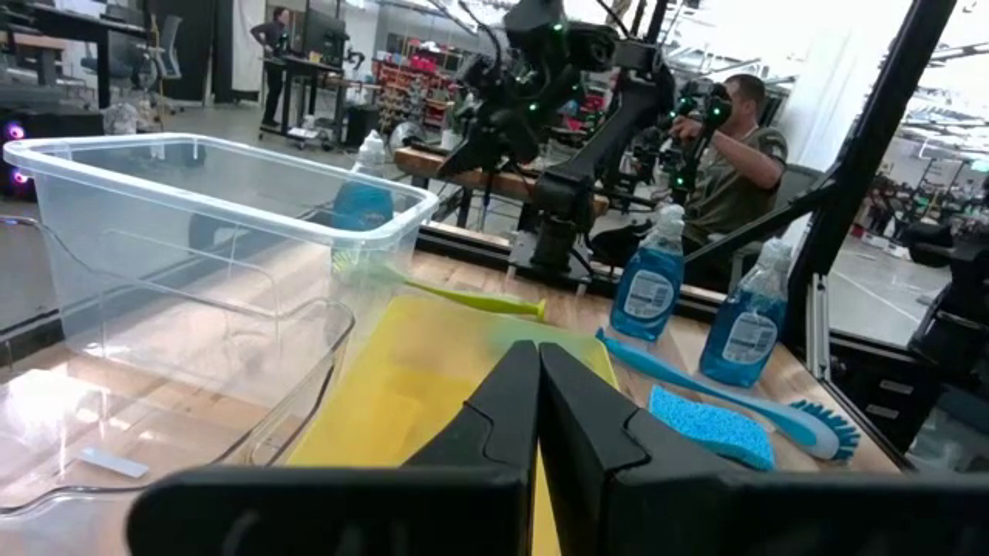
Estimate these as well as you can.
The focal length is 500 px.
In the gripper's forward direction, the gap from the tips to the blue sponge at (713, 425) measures 0.277 m.
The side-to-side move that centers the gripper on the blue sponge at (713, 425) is 0.180 m to the right.
